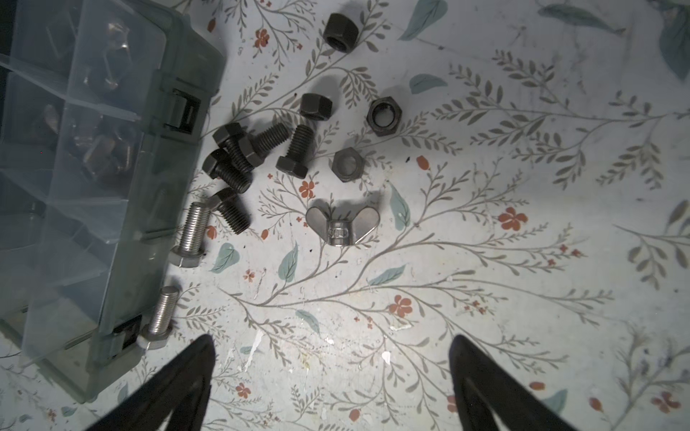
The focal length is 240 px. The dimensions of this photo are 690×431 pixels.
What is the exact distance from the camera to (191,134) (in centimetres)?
19.2

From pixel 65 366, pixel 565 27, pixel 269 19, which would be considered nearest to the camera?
pixel 565 27

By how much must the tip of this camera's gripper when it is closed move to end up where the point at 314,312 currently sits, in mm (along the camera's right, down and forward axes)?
(-14, 26, 100)

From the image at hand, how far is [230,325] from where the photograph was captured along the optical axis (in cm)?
21.6

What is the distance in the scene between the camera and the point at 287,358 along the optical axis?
0.204 meters

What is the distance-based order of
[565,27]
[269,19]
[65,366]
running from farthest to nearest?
1. [65,366]
2. [269,19]
3. [565,27]

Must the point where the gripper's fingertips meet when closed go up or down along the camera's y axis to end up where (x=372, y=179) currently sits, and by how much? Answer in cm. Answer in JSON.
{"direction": "up", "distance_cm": 7.1}

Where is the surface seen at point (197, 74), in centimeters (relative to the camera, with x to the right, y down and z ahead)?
(-9.8, -9.2, 17.6)

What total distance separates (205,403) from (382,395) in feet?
0.480

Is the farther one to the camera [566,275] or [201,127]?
[201,127]

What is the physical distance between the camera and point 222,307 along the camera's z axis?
217 millimetres

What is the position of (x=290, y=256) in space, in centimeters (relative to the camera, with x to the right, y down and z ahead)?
(-3.4, 3.5, 19.5)

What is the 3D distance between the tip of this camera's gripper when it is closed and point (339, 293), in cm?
9.4

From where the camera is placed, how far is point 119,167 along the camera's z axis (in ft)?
0.694

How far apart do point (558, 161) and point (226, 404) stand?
0.316m

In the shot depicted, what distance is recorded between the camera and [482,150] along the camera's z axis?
15.3 cm

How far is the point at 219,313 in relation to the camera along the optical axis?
21.9cm

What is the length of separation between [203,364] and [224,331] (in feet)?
0.509

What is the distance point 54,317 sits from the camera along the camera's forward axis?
0.212 metres

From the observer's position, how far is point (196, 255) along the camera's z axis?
20.5cm

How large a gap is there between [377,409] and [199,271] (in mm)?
184

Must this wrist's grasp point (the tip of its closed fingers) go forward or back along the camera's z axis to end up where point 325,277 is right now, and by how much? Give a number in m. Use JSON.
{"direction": "forward", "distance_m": 0.095}

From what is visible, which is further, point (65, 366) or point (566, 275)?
point (65, 366)

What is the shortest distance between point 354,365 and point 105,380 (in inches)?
8.59

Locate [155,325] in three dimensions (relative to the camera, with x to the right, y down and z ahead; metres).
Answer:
(-0.160, 0.098, 0.219)

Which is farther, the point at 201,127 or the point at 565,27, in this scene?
the point at 201,127

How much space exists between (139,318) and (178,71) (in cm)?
20.2
